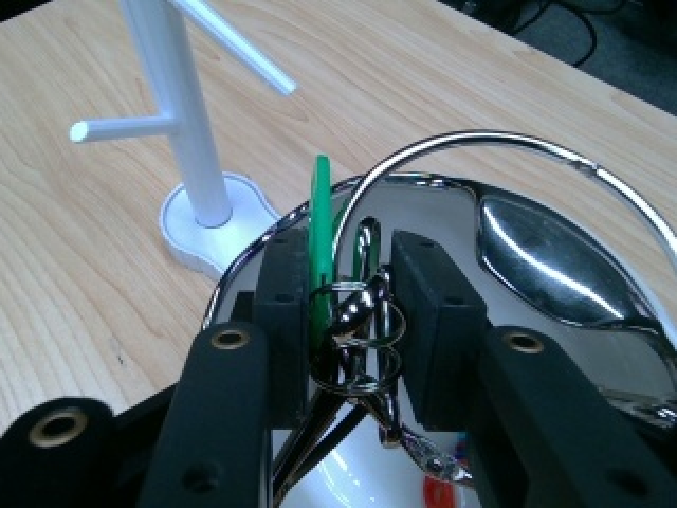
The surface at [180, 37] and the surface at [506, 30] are 155 centimetres apart.
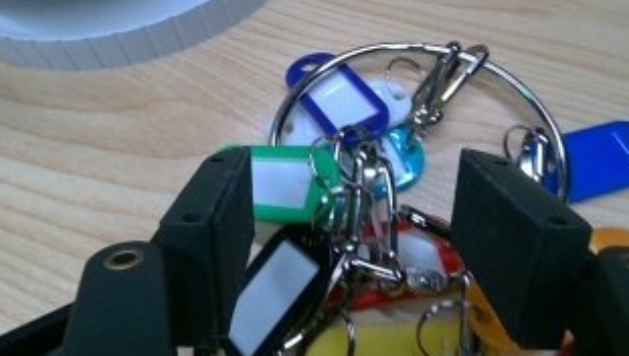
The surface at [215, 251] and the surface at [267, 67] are 10 centimetres apart.
